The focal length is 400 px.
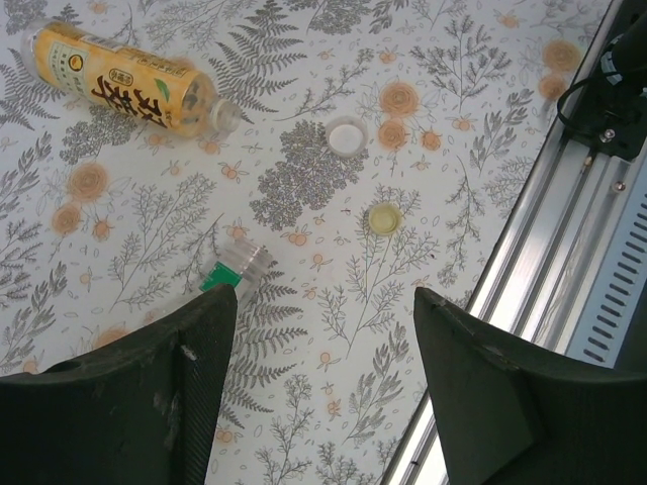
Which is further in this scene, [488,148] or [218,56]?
[218,56]

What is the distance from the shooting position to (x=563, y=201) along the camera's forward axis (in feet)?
1.24

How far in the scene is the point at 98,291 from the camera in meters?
0.37

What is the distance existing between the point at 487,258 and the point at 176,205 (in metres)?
0.30

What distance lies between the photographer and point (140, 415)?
79 millimetres

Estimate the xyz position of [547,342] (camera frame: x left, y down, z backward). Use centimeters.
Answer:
(-20.1, 8.7, -34.7)

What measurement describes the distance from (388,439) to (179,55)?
1.432 ft

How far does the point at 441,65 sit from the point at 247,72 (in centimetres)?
20.6

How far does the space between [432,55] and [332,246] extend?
236 mm

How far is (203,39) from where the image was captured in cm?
43.1

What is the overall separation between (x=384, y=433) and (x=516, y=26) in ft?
1.44

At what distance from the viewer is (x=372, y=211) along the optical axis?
14.66 inches

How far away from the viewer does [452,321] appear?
0.358ft

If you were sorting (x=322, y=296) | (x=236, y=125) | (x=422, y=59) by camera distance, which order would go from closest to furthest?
1. (x=322, y=296)
2. (x=236, y=125)
3. (x=422, y=59)

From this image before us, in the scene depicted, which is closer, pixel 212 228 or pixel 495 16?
pixel 212 228

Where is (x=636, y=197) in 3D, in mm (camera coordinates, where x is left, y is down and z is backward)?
(-305, -44, -377)

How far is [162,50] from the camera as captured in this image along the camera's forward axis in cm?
43.0

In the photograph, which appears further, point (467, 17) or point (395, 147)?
point (467, 17)

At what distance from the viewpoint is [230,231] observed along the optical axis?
37.8 cm

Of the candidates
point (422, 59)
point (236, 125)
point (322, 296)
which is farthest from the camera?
point (422, 59)

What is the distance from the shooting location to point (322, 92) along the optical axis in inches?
16.23

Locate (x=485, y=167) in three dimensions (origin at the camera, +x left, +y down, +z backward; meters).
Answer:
(-0.163, -0.075, -0.388)

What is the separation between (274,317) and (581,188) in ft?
1.05
